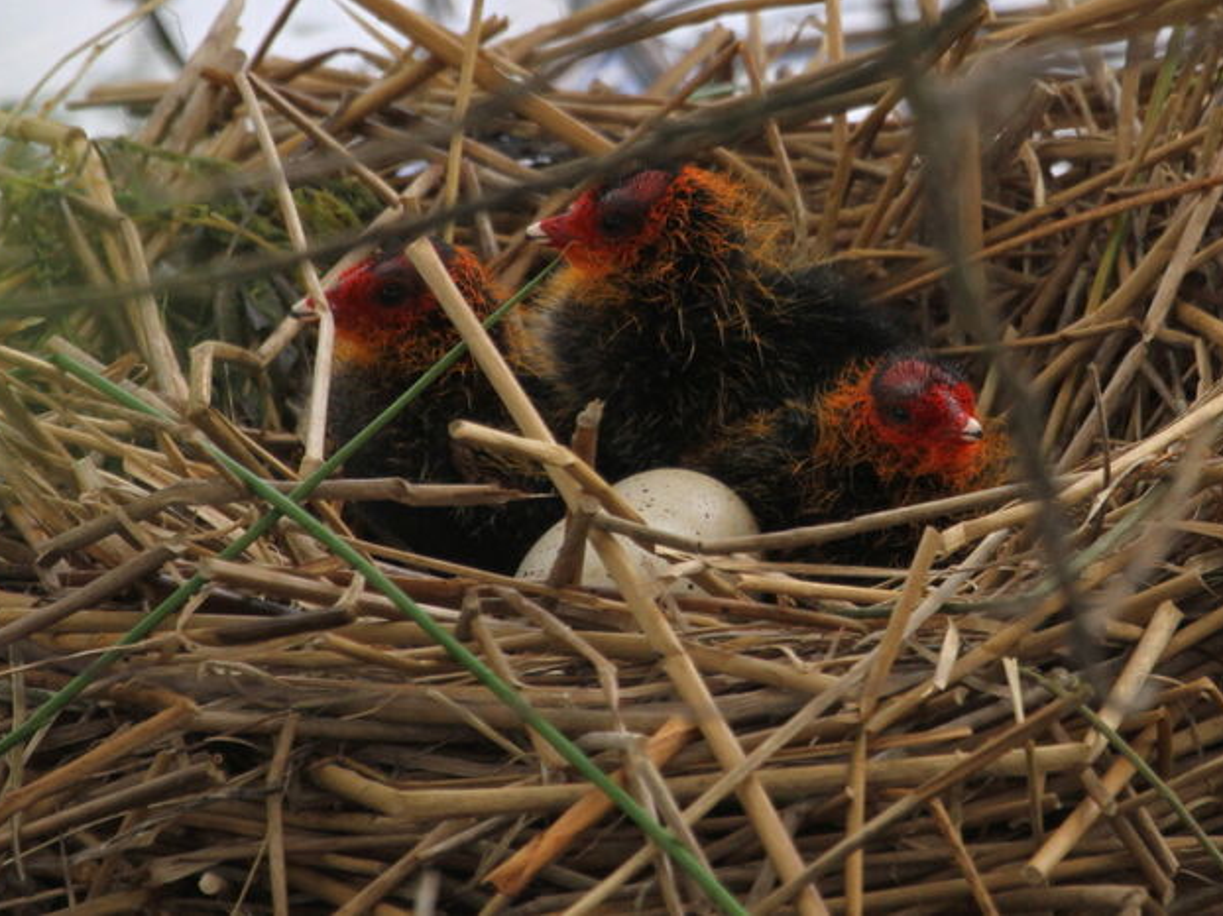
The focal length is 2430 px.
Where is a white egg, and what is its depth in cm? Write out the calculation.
Position in the image: (661, 512)
Edge pixels: (518, 569), (734, 494)
Size in pixels = sqrt((734 - 518)^2 + (569 - 494)^2) = 229 px
True size: about 4.8 cm
Depth = focal length * true size / size in pixels = 2430 * 4.8 / 229 = 50.9 cm
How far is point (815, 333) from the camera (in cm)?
57.1
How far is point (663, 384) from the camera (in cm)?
57.2
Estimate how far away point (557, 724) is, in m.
0.406
